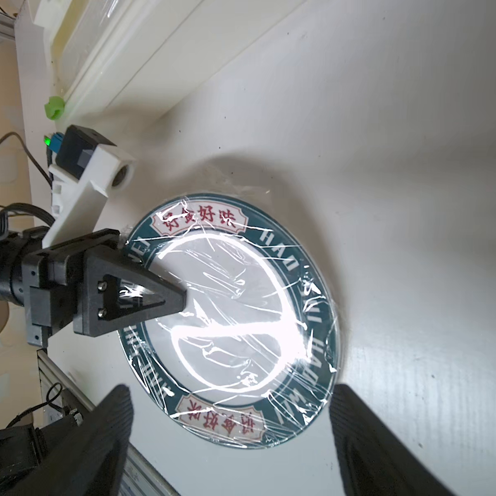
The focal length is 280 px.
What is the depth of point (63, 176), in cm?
21.8
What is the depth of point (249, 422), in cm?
20.7
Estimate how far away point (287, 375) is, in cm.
18.6
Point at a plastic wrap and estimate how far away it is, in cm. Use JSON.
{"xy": [234, 364], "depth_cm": 21.5}
